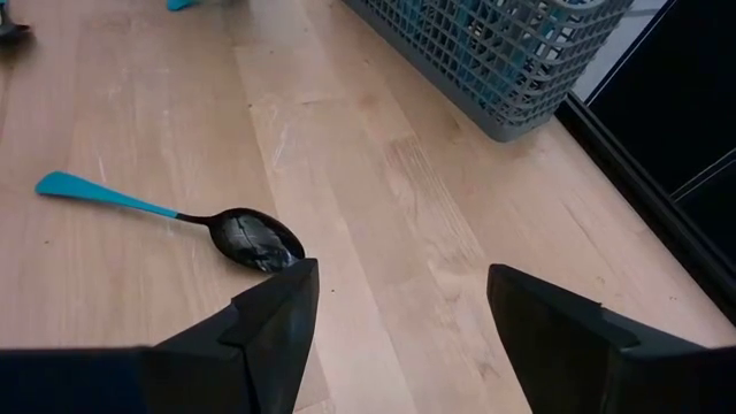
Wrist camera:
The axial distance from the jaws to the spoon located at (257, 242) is 13.0 centimetres.
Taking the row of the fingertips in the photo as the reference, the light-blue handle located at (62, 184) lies above it.
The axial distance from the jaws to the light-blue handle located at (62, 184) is 15.4 centimetres.
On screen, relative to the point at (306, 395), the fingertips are higher.
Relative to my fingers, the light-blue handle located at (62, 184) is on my left.
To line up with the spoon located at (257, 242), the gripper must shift left.
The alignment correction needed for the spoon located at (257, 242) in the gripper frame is 8.7 centimetres to the left and 5.3 centimetres down.
